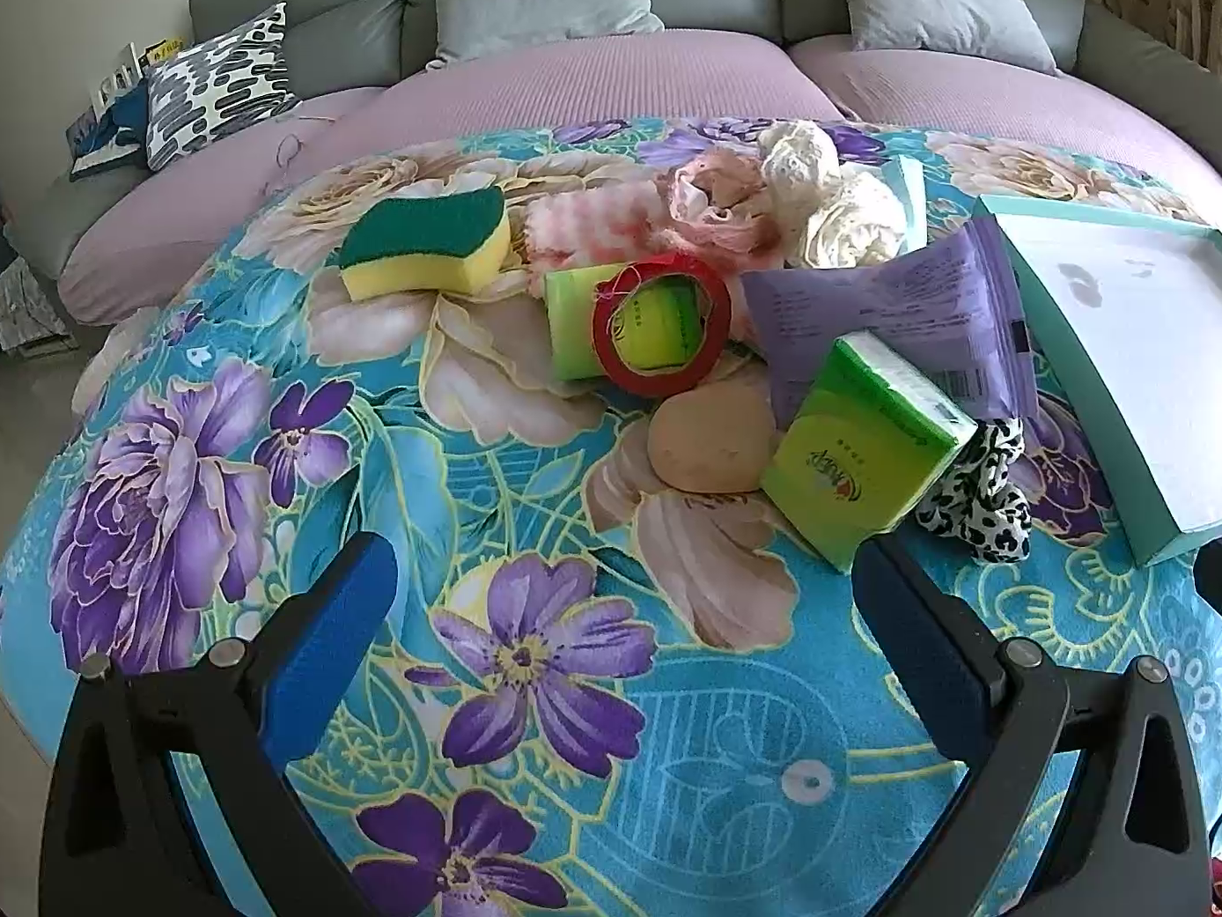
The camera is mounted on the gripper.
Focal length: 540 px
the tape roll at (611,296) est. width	5.5 cm
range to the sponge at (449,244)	27.6 cm
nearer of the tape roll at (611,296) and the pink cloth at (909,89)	The tape roll
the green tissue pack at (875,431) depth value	14.0 cm
